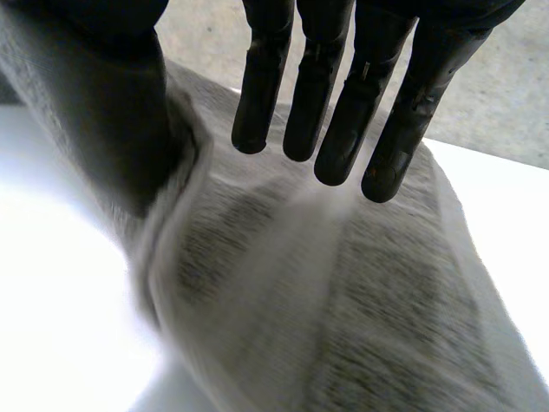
(1) Tell me whether pixel <213, 20> is closer to the camera than pixel <467, 81>. (yes/no)
Solution: No.
(2) Quick sanity check: pixel <475, 90> more than 9 inches out from the camera? (yes/no)
Solution: Yes.
(3) In this picture, how far from the camera is pixel <502, 167>? Measure in inches. No need to be exact. Number only.
Solution: 18
